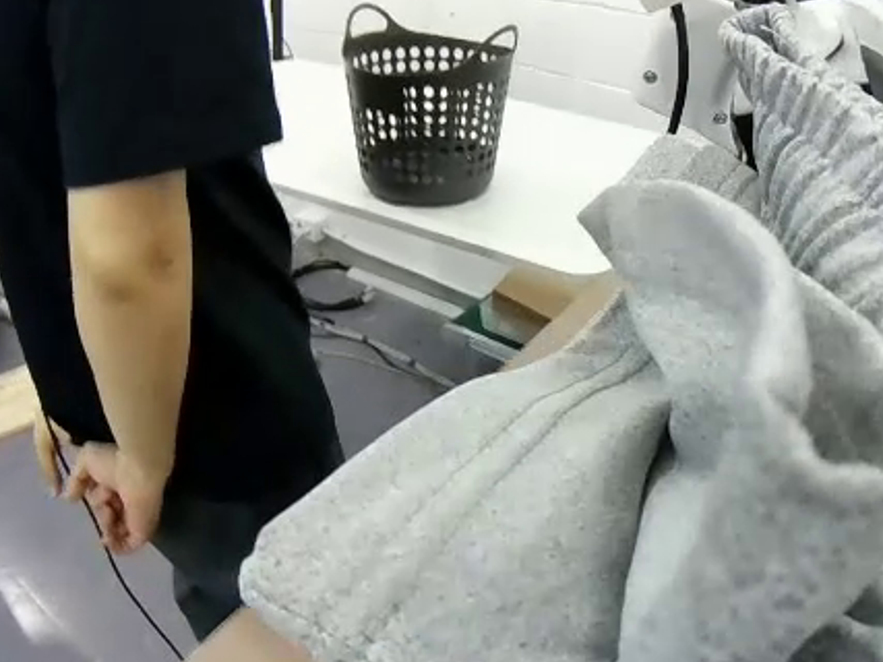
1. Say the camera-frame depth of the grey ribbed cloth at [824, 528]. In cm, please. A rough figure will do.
7 cm
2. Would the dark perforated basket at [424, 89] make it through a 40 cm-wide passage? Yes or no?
Yes
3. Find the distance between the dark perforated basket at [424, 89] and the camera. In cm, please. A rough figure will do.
91 cm
